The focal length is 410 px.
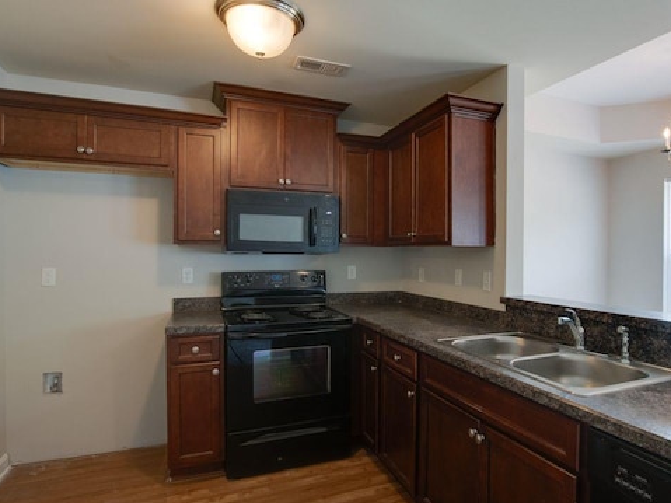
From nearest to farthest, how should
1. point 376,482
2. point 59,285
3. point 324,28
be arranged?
point 324,28 < point 376,482 < point 59,285

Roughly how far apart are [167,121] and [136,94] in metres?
0.46

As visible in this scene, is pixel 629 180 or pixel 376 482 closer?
pixel 376 482

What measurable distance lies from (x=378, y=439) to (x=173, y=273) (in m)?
1.84

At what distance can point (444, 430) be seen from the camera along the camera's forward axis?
1868mm

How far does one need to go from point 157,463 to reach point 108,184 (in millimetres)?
1893

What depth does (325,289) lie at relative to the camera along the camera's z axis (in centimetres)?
337

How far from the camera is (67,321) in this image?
2.95m

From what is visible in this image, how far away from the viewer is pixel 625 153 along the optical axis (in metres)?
4.32

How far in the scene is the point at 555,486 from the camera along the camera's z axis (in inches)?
49.7

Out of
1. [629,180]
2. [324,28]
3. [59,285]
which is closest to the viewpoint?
[324,28]

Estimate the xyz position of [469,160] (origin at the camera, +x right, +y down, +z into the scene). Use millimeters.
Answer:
(816, -548, 2423)

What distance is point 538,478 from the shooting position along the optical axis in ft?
4.36

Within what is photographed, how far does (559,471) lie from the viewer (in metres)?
1.24

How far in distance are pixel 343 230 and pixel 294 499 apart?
1783mm

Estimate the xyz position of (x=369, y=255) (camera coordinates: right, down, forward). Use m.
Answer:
(0.30, 0.04, 3.55)

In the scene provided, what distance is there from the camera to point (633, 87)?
3.42 metres

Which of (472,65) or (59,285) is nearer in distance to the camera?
(472,65)

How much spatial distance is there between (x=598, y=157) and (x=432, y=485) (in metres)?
4.26

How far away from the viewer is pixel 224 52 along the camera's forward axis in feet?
7.81

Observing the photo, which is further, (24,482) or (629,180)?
(629,180)

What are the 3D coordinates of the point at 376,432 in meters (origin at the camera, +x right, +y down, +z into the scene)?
(0.27, 1.15, 2.61)

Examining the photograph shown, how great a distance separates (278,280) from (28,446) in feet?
6.20
